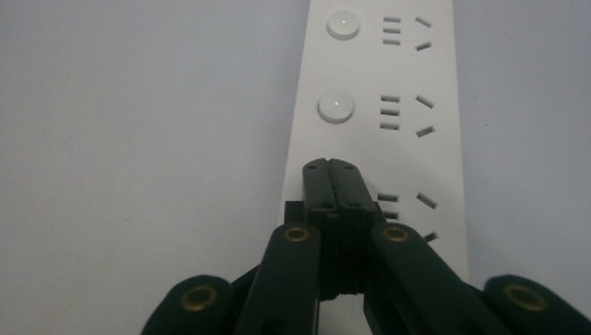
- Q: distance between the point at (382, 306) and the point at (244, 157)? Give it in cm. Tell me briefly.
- About 10.1 cm, straight-line.
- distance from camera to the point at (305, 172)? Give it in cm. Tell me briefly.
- 9.0 cm or so.
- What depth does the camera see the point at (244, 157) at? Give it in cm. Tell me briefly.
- I'd estimate 14.9 cm.
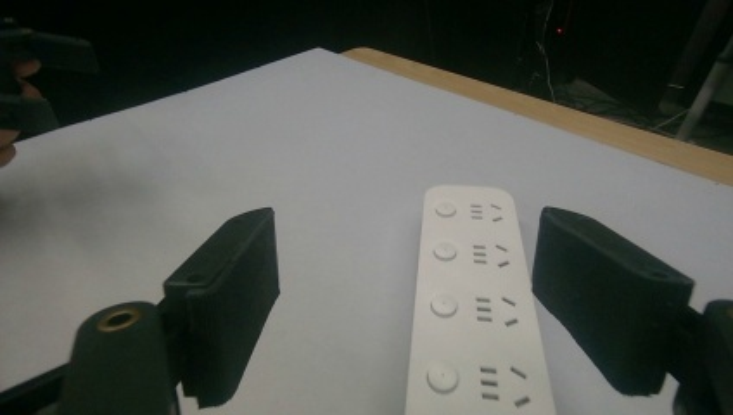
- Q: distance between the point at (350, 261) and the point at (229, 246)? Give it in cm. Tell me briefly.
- About 21.0 cm, straight-line.
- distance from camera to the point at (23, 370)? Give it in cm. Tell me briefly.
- 22.7 cm or so.
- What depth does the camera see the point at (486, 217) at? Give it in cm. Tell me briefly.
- I'd estimate 26.8 cm.
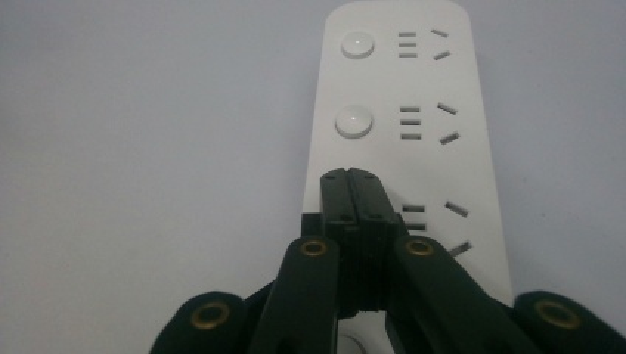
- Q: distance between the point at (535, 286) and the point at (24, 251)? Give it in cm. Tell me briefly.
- About 22.7 cm, straight-line.
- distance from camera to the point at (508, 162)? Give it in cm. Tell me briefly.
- 14.6 cm or so.
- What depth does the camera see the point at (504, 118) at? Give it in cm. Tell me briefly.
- I'd estimate 15.7 cm.
